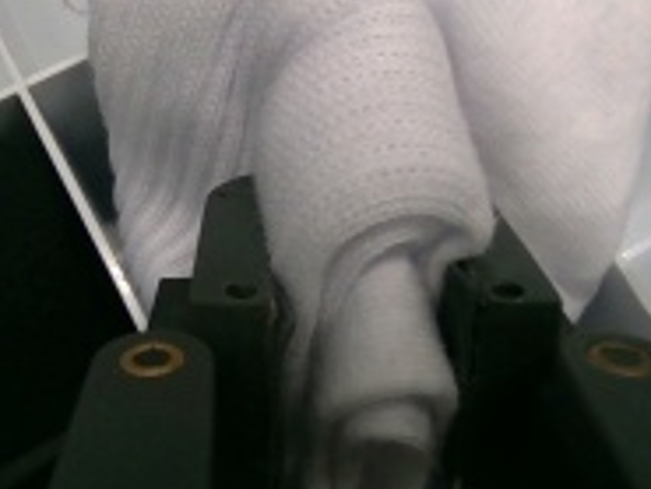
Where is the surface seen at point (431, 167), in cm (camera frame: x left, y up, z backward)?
(-0.9, 0.7, -7.0)

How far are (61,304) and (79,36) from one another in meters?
0.085

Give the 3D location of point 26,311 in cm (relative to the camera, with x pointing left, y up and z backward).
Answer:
(3.7, -0.8, -9.2)

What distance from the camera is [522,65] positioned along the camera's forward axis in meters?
0.081

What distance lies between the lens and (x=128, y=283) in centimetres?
9.5

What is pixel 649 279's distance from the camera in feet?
0.521

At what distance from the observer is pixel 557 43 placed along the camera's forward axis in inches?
3.23

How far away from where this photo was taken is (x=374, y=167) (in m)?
0.070

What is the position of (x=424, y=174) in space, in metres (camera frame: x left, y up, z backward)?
(-0.009, 0.006, -0.070)

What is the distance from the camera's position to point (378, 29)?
7.3 cm

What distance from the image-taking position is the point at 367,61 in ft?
0.238

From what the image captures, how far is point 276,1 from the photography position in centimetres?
7.6

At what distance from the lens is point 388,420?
0.229 feet
